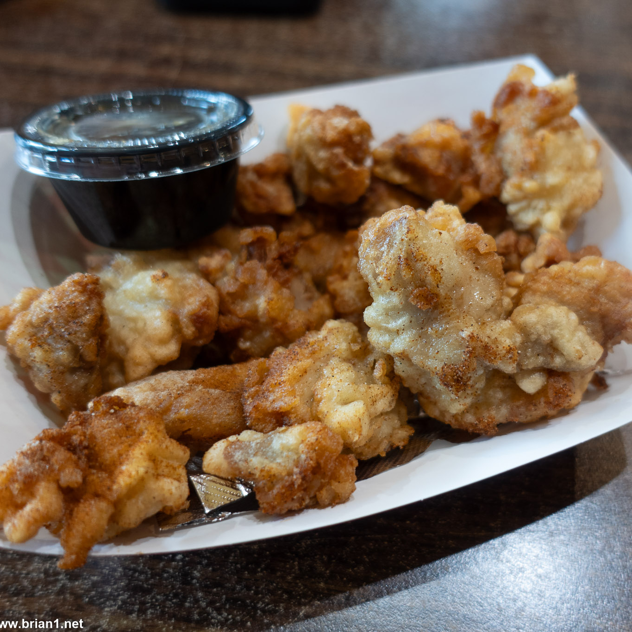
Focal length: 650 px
Q: what's the real distance the clear plastic lid at (136, 134) to the breaded chicken chunk at (479, 322)
(Unit: cm) Number only.
A: 10.2
Q: From where this photo was taken, how far away is the breaded chicken chunk at (479, 322)? (Unit: cm) Number only.
A: 15.3
Q: Which of the clear plastic lid and pixel (88, 515) is at the front, depth-wise?
A: pixel (88, 515)
Q: How much distance separates the camera from pixel (456, 476)? (Unit: cm) Number only.
A: 14.9
Q: What is the distance between the camera and pixel (508, 538)? (Unit: cm) Number only.
A: 16.1
Q: Please report the distance between the lens and pixel (373, 538). (Unit: cm) Number only.
A: 16.0
Q: In three-dimensional space, how far apart are pixel (88, 515) and pixel (508, 538)? (Unit: cm) Number only.
A: 9.7
